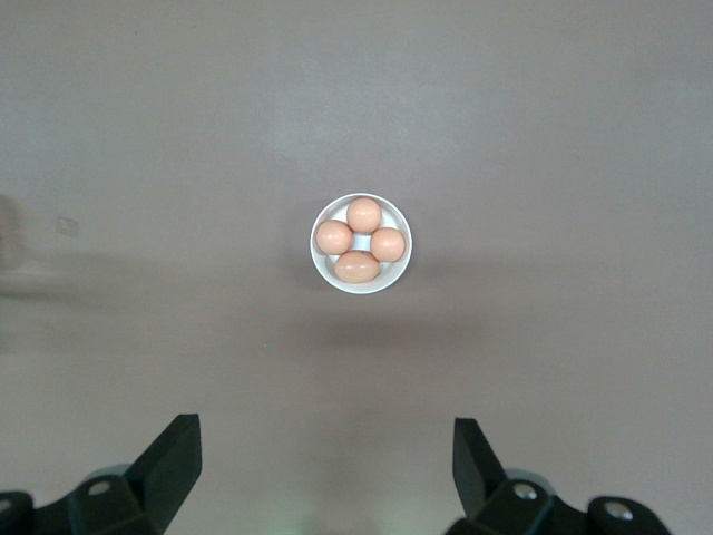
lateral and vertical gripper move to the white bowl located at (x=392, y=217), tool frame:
5.5 cm to the right, 8.0 cm up
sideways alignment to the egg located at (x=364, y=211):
2.0 cm to the right
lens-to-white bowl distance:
52.4 cm
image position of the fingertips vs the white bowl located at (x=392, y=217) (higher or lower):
lower
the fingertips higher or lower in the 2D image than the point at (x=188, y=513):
higher
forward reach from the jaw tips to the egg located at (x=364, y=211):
34.4 cm
